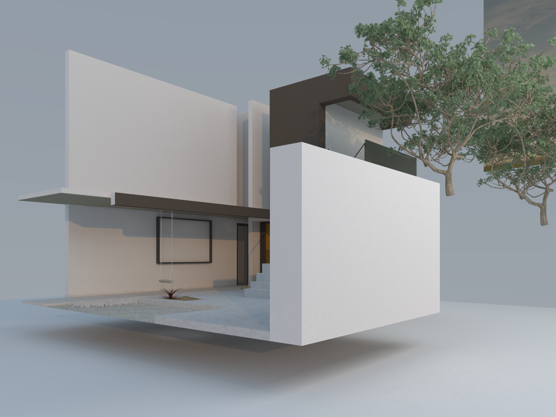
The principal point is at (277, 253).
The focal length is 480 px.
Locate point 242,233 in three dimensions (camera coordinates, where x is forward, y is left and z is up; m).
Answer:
(15.80, 1.15, 0.68)

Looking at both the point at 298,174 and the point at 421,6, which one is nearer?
the point at 298,174

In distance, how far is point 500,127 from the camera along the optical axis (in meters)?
14.6

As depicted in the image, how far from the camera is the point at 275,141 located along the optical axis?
13.8 m

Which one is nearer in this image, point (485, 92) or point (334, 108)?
point (485, 92)

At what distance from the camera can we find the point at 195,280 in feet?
46.5

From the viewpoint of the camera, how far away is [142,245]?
12764 mm

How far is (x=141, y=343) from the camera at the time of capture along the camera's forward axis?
9148 millimetres

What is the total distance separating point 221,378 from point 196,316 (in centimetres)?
117

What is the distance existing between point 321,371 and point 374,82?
6.13m

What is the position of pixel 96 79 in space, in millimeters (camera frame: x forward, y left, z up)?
(11763, 4443, 4276)

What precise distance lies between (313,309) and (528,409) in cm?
258

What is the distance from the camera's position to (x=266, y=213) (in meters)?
13.6

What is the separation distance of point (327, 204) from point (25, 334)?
770 centimetres

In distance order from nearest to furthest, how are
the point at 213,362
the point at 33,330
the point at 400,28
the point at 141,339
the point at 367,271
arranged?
the point at 367,271 < the point at 213,362 < the point at 400,28 < the point at 141,339 < the point at 33,330

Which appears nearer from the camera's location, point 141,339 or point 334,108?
point 141,339

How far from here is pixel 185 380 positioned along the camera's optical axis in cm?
644

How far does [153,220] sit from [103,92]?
11.3 ft

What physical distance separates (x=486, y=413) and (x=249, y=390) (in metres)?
2.73

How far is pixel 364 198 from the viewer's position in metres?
6.65

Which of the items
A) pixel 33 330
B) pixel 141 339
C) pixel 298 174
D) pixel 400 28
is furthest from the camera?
pixel 33 330

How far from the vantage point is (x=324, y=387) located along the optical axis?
610 cm

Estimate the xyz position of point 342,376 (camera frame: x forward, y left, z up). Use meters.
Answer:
(6.67, -0.89, -1.71)
